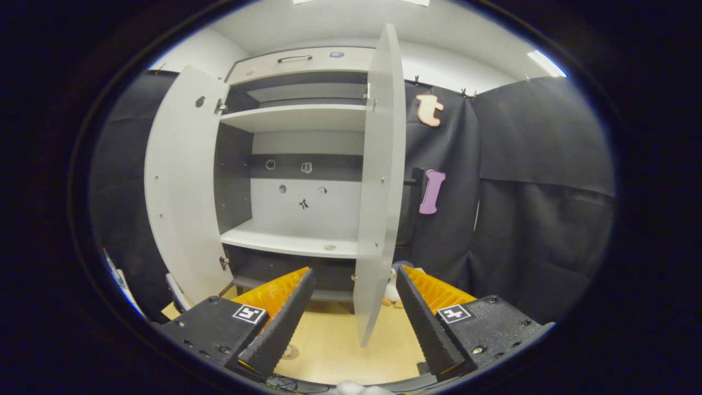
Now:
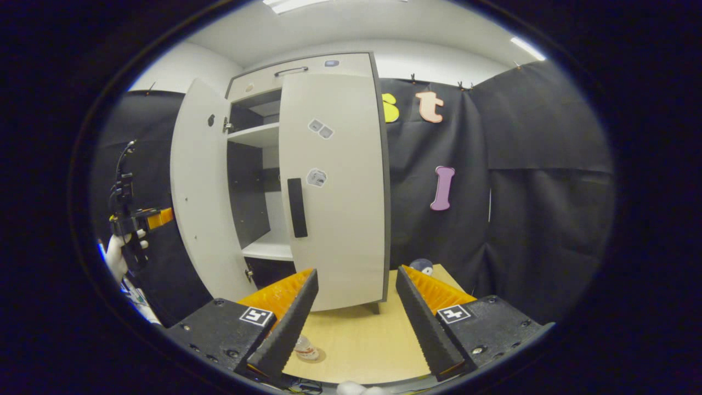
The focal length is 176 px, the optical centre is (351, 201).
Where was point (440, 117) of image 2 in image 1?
[437, 121]
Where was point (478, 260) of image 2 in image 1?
[460, 268]
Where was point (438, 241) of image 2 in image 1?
[421, 244]
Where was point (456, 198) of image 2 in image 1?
[444, 204]
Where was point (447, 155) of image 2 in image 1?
[440, 160]
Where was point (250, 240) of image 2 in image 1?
[230, 226]
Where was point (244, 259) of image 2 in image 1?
[222, 245]
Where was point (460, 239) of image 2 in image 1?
[443, 245]
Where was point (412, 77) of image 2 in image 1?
[416, 78]
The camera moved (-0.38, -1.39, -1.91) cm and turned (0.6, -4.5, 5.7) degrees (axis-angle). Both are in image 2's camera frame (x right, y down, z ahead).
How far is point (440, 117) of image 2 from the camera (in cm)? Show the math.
Same point in image 1: (437, 121)
Lens distortion: too large to triangulate
Depth ~ 92.0 cm
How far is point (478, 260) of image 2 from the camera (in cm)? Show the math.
Same point in image 1: (460, 268)
Lens distortion: too large to triangulate
Depth ~ 105.2 cm
